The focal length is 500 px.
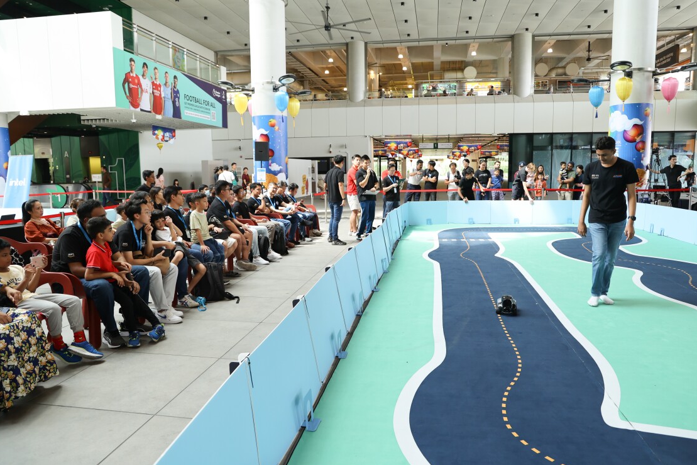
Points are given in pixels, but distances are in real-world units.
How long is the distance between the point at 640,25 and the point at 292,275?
11.6 metres

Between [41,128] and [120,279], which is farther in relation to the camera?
[41,128]

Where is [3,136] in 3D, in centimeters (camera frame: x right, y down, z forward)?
(-950, -263, 1370)

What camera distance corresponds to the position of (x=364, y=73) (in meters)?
25.2

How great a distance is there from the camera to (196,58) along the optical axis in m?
17.7

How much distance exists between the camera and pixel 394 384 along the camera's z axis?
369 cm

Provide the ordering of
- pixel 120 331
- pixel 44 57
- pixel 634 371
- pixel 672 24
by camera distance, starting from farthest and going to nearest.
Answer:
pixel 672 24 > pixel 44 57 > pixel 120 331 > pixel 634 371

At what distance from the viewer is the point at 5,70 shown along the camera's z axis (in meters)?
13.2

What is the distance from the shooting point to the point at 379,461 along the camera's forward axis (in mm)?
2723

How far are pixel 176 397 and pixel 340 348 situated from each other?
139cm

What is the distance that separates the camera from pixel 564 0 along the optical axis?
762 inches

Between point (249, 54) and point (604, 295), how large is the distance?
2598cm

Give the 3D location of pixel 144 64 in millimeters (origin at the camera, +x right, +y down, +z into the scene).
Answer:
(-5763, -4735, 14047)

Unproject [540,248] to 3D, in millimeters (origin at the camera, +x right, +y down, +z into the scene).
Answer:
(3760, 319, 9734)

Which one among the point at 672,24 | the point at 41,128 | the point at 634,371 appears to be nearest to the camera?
the point at 634,371

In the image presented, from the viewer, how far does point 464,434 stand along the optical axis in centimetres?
297

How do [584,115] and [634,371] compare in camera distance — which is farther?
[584,115]

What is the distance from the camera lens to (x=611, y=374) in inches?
151

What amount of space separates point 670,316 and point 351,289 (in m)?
3.42

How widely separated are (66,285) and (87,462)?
6.91 ft

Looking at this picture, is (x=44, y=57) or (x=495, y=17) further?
(x=495, y=17)

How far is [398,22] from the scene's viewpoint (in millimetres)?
22281

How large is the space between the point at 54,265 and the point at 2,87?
1161 centimetres
